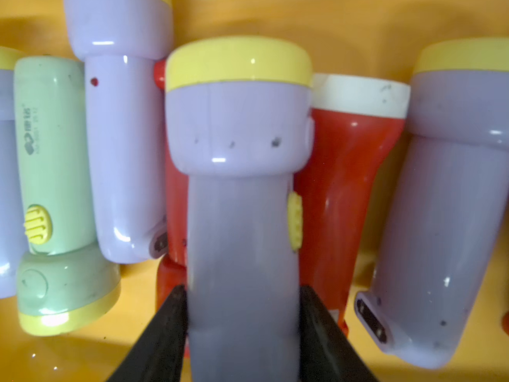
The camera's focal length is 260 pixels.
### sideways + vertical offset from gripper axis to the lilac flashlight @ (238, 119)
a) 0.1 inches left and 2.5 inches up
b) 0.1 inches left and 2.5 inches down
a

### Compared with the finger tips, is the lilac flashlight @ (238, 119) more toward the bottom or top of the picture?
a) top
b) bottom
a

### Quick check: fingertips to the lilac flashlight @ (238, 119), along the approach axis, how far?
0.2 inches.

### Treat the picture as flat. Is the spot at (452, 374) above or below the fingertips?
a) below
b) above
a

